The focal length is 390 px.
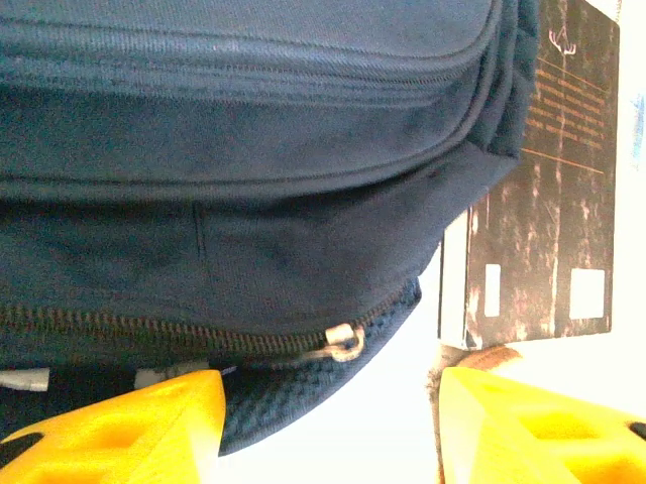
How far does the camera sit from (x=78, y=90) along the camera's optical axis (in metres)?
0.09

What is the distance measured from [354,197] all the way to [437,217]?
2.9cm

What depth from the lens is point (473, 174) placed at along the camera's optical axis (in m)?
0.14

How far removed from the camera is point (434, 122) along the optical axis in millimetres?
144

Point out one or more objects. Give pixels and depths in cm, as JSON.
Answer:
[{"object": "black book", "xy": [545, 202], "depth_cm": 22.0}]

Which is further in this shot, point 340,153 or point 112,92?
point 340,153

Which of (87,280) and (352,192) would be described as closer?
(87,280)

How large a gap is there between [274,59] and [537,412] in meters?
0.10

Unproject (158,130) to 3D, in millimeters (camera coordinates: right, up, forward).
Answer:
(-43, 29, 100)

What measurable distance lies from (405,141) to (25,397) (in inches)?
5.06

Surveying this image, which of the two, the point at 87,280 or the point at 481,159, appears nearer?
the point at 87,280

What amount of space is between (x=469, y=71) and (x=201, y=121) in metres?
0.11

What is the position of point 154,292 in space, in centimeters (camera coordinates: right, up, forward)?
(-4.1, -1.2, 9.4)

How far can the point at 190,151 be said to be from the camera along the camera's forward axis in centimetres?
10.3

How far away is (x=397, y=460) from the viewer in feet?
0.61

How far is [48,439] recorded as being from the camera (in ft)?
0.21

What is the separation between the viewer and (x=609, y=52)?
0.26 metres

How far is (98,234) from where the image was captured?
9.5 cm
